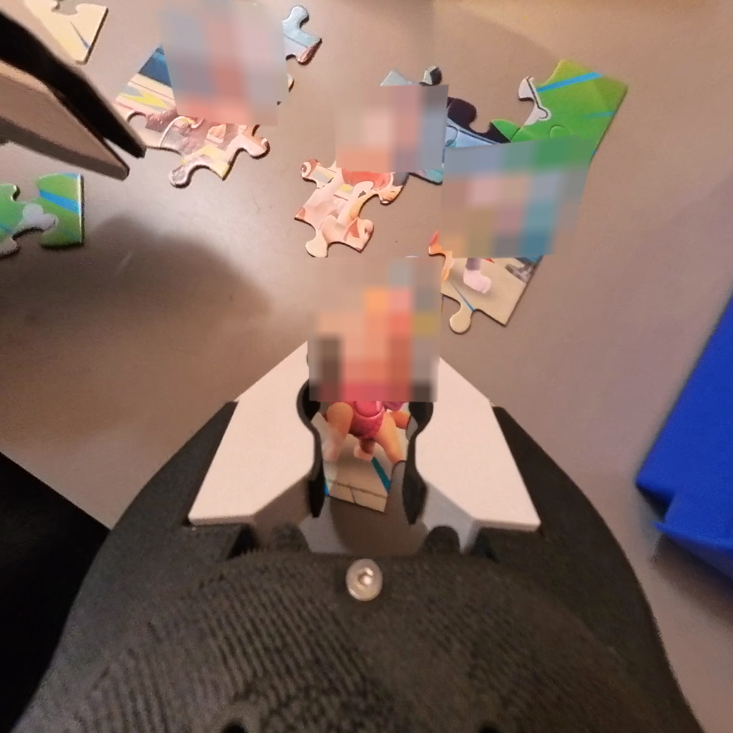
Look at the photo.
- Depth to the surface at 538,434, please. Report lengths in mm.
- 156 mm.
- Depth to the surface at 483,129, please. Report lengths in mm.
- 185 mm.
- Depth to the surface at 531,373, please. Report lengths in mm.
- 161 mm.
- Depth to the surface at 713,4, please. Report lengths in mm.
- 198 mm.
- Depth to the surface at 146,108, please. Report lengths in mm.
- 190 mm.
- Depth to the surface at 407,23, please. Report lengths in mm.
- 199 mm.
